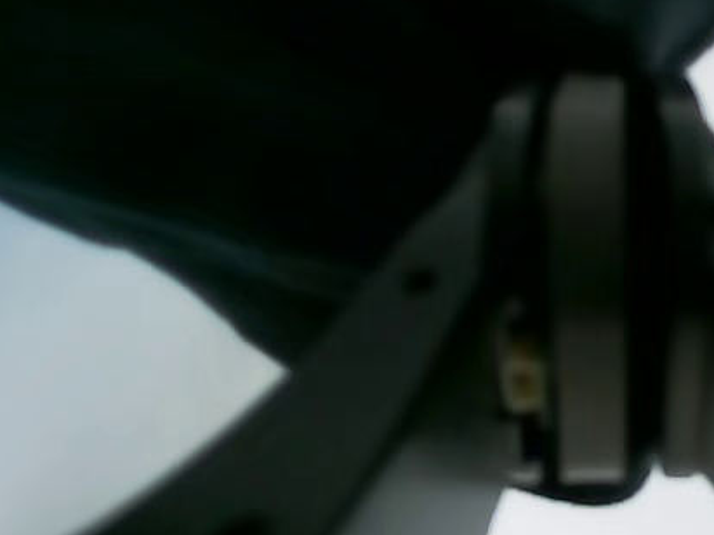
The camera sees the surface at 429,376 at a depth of 7.6 cm.
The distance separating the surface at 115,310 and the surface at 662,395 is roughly 30.9 cm.
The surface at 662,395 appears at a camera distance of 10.0 cm.
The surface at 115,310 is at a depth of 38.7 cm.
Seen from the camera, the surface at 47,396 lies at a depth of 38.1 cm.
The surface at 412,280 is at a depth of 8.8 cm.
